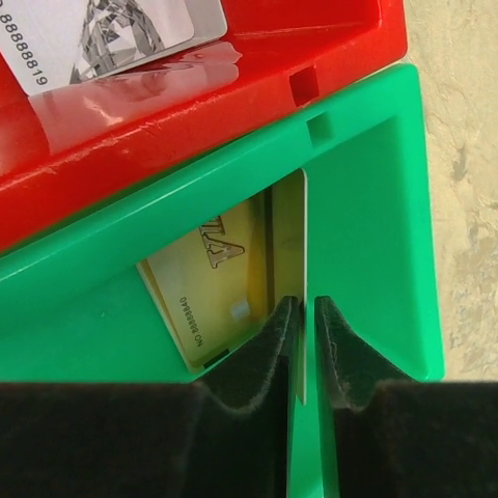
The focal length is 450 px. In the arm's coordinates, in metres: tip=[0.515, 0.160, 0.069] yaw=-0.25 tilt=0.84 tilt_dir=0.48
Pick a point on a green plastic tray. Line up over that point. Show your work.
Green plastic tray: at (34, 315)
Going straight down, the gripper lands at: (230, 260)
Gap right in the image ≈ -0.079 m
Gap up in the image ≈ 0.033 m, after correcting for the viewing angle (in raw pixels, the point is below the landing spot)
Image right, in the arm's axes = (cos(yaw), sin(yaw)) = (cos(-0.25), sin(-0.25)) = (0.969, -0.247)
Image up, in the arm's axes = (-sin(yaw), cos(yaw)) = (0.247, 0.969)
Move = gap right × image right + gap up × image up = -0.079 × (0.969, -0.247) + 0.033 × (0.247, 0.969) = (-0.068, 0.051) m
Goal = tip + move = (0.515, 0.160) + (-0.068, 0.051) = (0.447, 0.211) m
Length of the move = √((-0.068)² + 0.051²) = 0.085 m
Lined up before moving (within 0.02 m)? 0.085 ≥ 0.02, so no
